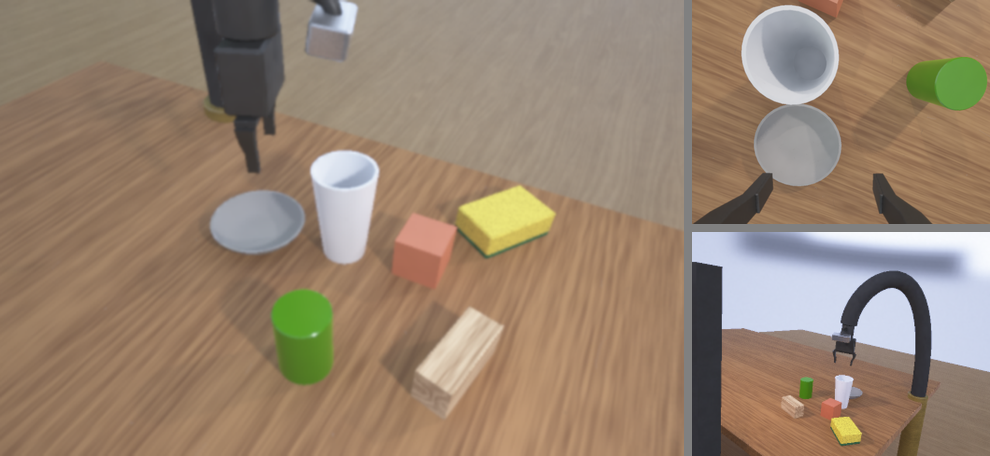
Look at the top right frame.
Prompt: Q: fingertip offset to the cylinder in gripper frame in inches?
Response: right 4.5 inches; up 2.2 inches; forward 3.0 inches

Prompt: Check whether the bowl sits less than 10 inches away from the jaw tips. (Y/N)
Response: Y

